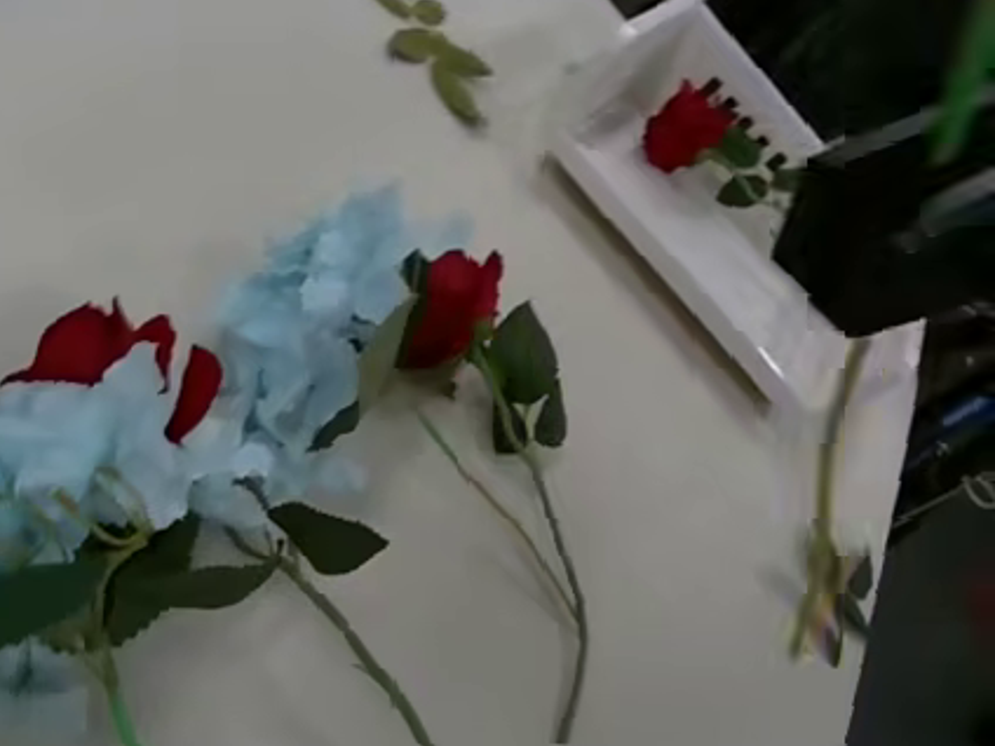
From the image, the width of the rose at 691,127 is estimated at 79mm.
